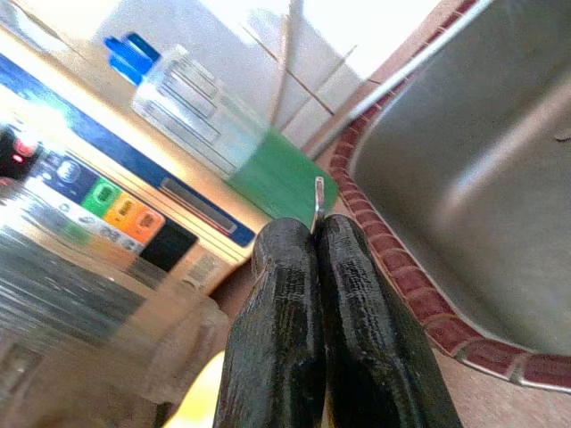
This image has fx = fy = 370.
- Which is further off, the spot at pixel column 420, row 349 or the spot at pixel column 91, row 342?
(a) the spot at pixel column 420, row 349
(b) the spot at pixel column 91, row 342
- (b) the spot at pixel column 91, row 342
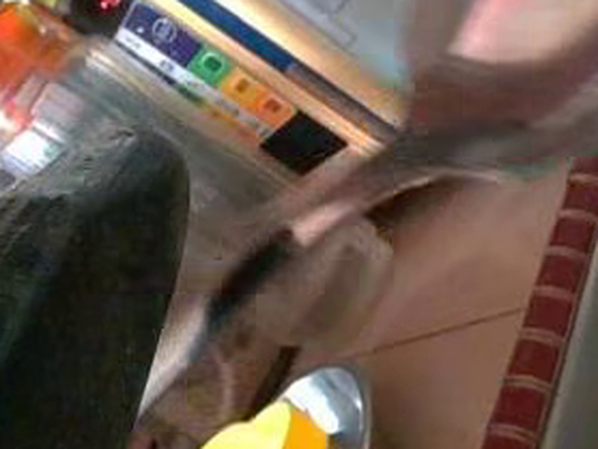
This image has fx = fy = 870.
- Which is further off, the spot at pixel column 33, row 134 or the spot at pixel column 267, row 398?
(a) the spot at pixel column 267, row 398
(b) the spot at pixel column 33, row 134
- (a) the spot at pixel column 267, row 398
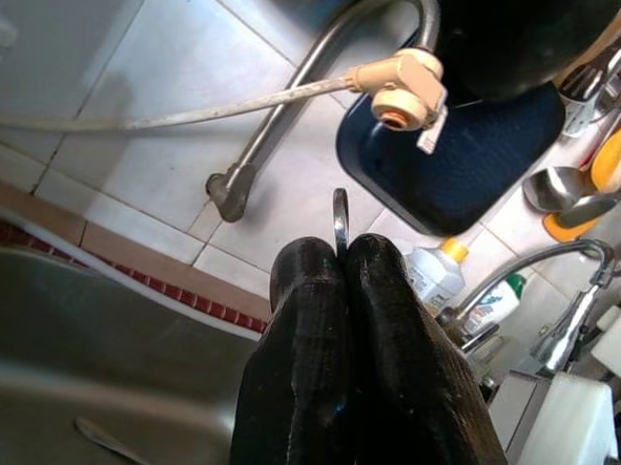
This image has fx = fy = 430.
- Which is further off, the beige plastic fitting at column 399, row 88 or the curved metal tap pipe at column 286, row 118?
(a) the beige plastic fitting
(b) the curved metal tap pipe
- (b) the curved metal tap pipe
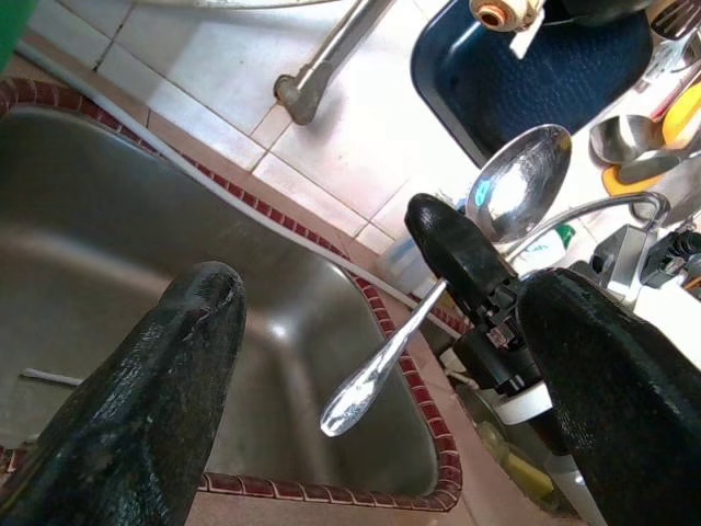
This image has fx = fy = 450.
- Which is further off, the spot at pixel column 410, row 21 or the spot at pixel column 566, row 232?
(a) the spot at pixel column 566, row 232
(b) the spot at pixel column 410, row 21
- (a) the spot at pixel column 566, row 232
